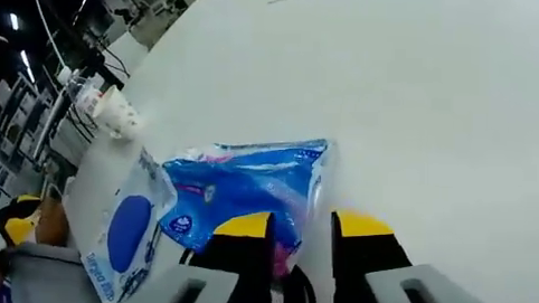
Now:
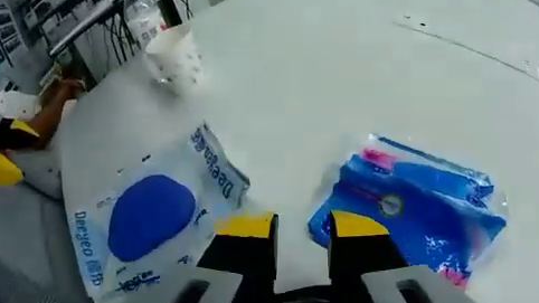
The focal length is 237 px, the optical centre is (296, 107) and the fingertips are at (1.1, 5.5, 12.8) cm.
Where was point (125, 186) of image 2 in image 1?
[110, 217]
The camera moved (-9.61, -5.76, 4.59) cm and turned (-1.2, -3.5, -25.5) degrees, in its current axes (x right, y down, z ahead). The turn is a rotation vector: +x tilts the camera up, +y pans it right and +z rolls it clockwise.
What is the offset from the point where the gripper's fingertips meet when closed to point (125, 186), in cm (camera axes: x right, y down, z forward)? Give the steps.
Match in image 1: (110, 217)
Lens distortion: too large to triangulate
Estimated depth ≈ 19.3 cm
Right of the camera ≈ -18.1 cm
Down from the camera ≈ 8.4 cm
Offset = (right, down, depth) - fingertips = (-18.1, 8.4, 19.3) - (1.1, 5.5, 12.8) = (-19.2, 2.9, 6.5) cm
Between the fingers? no
